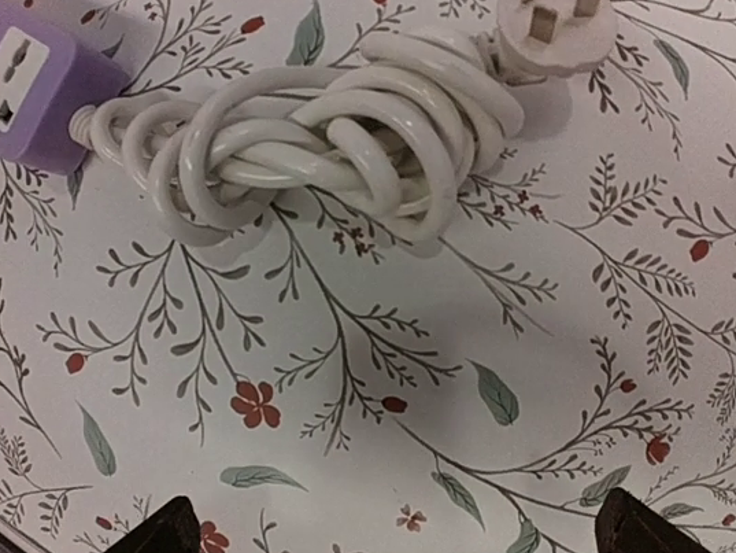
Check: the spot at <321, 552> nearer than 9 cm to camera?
No
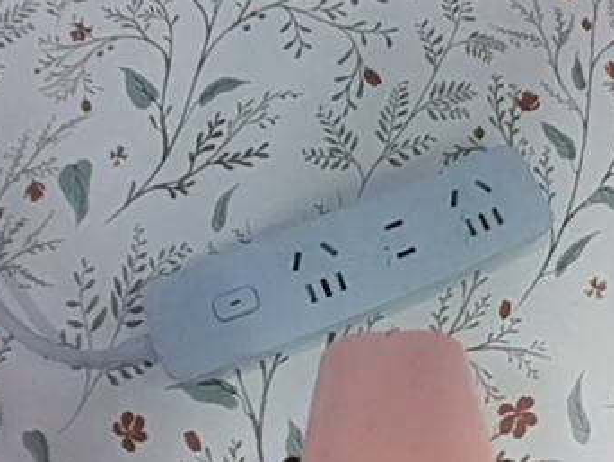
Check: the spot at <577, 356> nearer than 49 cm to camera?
Yes
